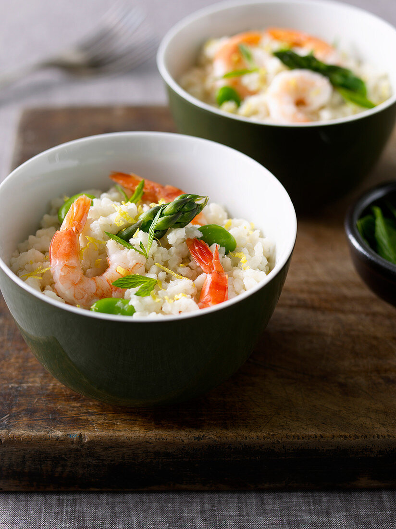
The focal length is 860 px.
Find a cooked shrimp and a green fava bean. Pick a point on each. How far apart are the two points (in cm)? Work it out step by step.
Cooked shrimp: at (72, 262), depth ≈ 40.3 cm
Green fava bean: at (114, 306), depth ≈ 39.0 cm
Gap in the image plane ≈ 2.9 cm
Depth gap = 40.3 − 39.0 = 1.3 cm
Total distance = √(gap in the image plane² + depth gap²) = √(2.9² + 1.3²) = 3.2 cm
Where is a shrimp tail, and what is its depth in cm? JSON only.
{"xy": [212, 272], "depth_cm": 40.8}
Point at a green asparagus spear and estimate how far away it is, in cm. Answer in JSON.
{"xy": [167, 216], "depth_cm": 41.5}
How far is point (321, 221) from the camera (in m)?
0.567
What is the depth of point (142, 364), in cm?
38.5
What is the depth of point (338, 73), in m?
0.566
